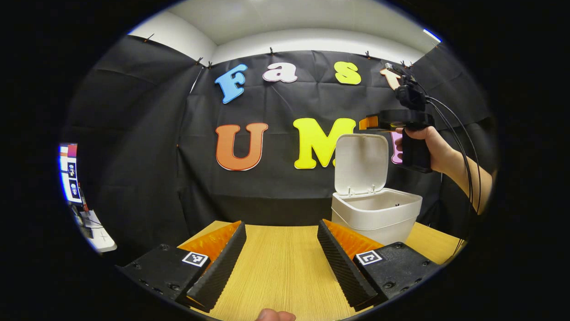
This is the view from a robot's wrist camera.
Camera distance of the spot at pixel (x=246, y=211)?
(A) 69.0 centimetres (B) 142.3 centimetres
=> (A)
Camera distance of the spot at pixel (x=365, y=109)?
(A) 473.4 centimetres (B) 251.6 centimetres (C) 133.7 centimetres (D) 71.0 centimetres
=> (D)
Camera distance of the spot at pixel (x=181, y=201)?
(A) 64.1 centimetres (B) 35.6 centimetres
=> (A)
Camera distance of the white desktop bin seen at (x=377, y=215)?
(A) 41.7 centimetres (B) 20.2 centimetres
=> (B)
